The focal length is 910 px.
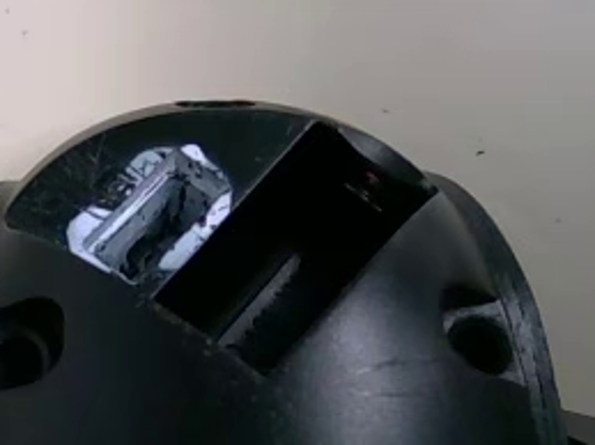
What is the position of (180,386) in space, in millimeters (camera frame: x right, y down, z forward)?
(-10, 14, 78)

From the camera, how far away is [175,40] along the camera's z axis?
130 millimetres

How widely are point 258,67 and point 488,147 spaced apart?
33 mm

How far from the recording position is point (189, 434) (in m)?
0.076

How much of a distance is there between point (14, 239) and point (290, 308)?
0.088ft

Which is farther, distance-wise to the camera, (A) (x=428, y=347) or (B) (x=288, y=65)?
(B) (x=288, y=65)

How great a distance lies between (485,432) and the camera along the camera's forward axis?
0.082 metres

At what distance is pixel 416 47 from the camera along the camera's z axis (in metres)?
0.136

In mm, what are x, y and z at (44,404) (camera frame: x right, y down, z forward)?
(-22, 16, 75)

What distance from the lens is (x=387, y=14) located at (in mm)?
137

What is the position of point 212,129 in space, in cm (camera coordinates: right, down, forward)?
(-0.9, -0.9, 9.2)

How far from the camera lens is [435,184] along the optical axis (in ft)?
0.321

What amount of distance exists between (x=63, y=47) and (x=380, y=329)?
68mm

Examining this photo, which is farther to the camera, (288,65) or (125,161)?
(288,65)

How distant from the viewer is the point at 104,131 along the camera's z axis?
0.090 meters

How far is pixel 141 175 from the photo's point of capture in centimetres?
8.8

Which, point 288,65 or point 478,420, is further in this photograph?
point 288,65

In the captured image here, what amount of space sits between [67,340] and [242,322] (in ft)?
0.053

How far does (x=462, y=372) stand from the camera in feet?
0.275

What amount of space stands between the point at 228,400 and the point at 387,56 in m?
0.071

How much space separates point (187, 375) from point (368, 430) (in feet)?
0.054
